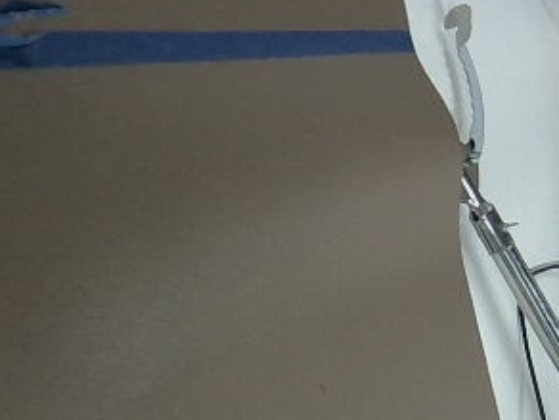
between point (228,89) and point (62,154) which is further from camera
point (228,89)
Find the distance between point (251,244) and the camera.
approximately 0.293 m
Let me check the distance from point (251,244) to point (228,89).
approximately 0.052 m
Give the depth of point (515,135) relative to the camera.
approximately 0.709 m
Tell me the distance between point (16,58) and point (515,135).
approximately 0.538 m
Depth to point (16,58), please.
approximately 0.238 m
What's the range from the camera to point (14,348)?
approximately 0.221 m
distance point (200,382) and point (14,348)
approximately 0.062 m
